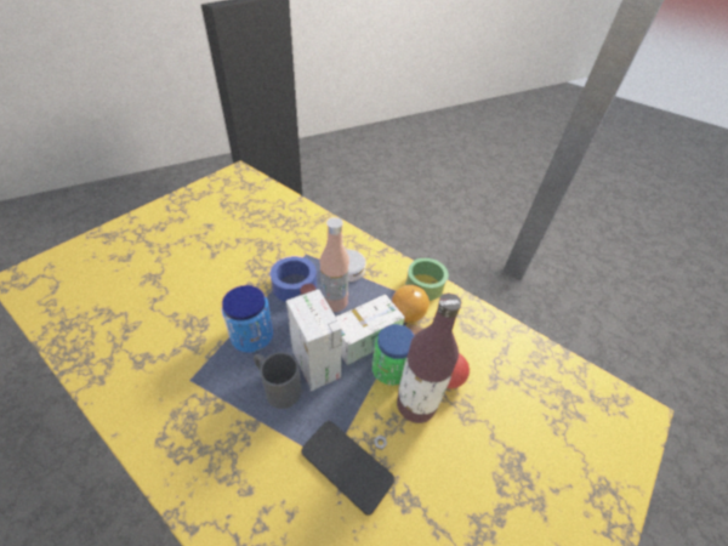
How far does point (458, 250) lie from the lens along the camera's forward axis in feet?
7.479

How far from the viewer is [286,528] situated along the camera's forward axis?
23.41 inches

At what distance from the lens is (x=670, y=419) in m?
0.752

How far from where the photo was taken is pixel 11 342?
67.09 inches

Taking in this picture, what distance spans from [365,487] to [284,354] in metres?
0.254

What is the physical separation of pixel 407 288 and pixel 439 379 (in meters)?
0.277

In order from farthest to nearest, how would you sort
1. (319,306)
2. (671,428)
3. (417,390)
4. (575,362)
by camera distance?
(671,428) > (575,362) > (319,306) > (417,390)

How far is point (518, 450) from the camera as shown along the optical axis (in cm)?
69.5

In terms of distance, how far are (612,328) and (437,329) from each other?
1.795 m

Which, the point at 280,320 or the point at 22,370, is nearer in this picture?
the point at 280,320

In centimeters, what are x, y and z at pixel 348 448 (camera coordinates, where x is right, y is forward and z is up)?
(-2.6, 67.2, -29.8)

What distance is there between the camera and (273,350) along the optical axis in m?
0.806

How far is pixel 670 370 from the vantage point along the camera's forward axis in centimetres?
179.8

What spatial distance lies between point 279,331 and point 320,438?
24.7 cm

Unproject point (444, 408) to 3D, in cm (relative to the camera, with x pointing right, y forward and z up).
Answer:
(15.0, 74.1, -25.3)

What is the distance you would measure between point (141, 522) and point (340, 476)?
41.52 inches

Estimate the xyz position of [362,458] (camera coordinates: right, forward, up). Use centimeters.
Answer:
(-0.3, 66.2, -31.0)

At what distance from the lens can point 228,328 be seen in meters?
0.750

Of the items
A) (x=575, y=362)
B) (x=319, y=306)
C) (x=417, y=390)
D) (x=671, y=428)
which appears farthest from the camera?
(x=671, y=428)

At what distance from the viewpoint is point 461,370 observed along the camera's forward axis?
0.729m

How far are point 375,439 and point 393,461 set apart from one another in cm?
4.5

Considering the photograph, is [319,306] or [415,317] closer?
[319,306]

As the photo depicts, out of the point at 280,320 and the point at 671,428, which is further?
the point at 671,428
